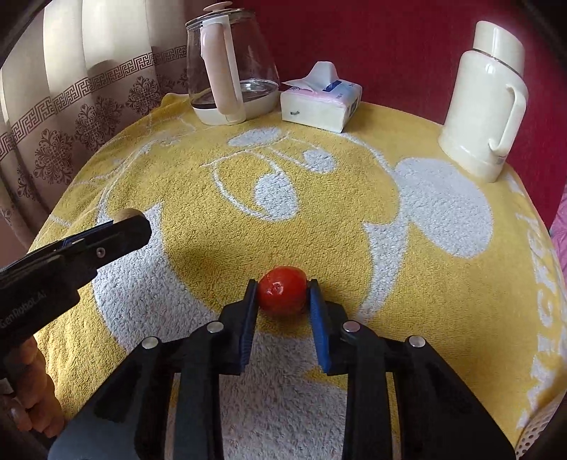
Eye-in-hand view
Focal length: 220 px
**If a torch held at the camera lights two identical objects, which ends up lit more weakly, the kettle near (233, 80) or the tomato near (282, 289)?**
the kettle

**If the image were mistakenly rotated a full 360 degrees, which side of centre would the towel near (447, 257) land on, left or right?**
right

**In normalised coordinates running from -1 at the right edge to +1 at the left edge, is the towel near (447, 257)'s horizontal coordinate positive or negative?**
negative

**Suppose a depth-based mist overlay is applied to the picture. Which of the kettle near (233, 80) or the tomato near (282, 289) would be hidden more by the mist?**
the kettle

